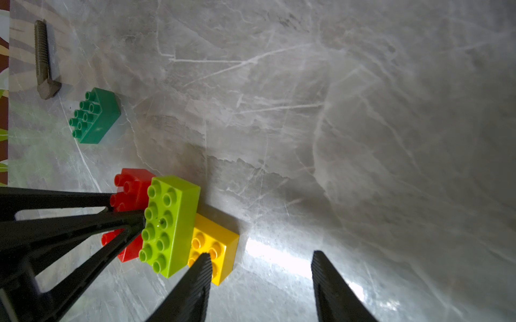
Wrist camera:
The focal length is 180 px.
* **the yellow brick at pixel (214, 240) distance from fingertips:** 0.053 m.
* **the lime green brick at pixel (171, 211) L/R of the gripper:** Left.
* **remaining stroke from the fingertips to the lime green brick at pixel (171, 211):** 0.038 m.
